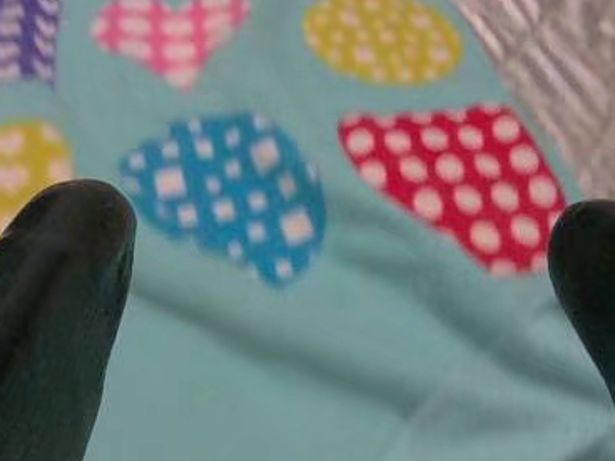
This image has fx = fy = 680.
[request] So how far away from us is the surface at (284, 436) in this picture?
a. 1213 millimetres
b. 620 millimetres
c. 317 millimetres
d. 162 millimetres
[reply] c. 317 millimetres
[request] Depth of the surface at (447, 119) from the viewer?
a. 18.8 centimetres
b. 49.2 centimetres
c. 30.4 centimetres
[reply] b. 49.2 centimetres
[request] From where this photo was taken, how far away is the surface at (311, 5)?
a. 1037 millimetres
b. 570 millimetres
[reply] b. 570 millimetres
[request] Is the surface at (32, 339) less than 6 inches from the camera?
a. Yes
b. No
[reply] a. Yes
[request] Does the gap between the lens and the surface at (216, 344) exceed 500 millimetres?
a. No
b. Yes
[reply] a. No
